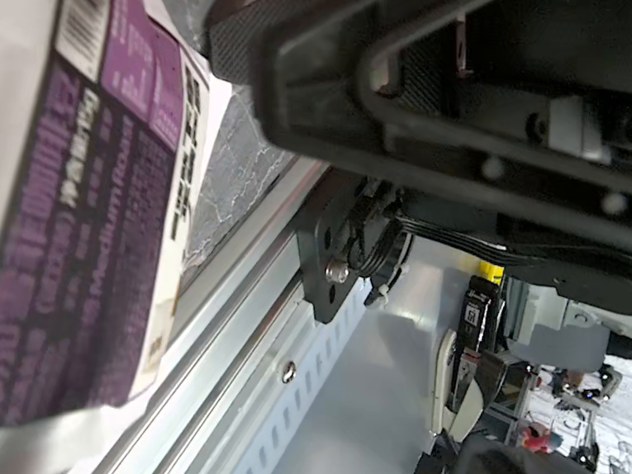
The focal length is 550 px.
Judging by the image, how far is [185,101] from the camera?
126 mm

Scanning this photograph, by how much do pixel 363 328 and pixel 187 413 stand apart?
176 millimetres

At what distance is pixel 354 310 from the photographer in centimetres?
34.0

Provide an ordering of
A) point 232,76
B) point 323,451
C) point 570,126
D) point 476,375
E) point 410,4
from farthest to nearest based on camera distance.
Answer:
1. point 476,375
2. point 323,451
3. point 232,76
4. point 570,126
5. point 410,4

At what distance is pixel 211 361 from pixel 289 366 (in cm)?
6.2

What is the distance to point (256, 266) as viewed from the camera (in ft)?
0.744

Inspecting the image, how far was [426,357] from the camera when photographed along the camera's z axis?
577mm

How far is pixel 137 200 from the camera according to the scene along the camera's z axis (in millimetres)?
105

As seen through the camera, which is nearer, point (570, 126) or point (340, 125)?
point (340, 125)

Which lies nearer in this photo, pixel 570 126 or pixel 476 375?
pixel 570 126

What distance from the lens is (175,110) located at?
0.118 meters

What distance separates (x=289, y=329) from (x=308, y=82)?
0.665ft

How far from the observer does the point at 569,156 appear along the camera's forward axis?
7.7cm

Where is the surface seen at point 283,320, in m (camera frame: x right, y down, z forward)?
(-0.017, 0.034, 0.257)

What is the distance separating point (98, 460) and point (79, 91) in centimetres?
12.5

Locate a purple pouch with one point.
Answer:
(40, 189)

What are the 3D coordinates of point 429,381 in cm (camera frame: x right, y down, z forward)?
(10.9, 13.5, 62.1)

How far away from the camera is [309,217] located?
9.61 inches
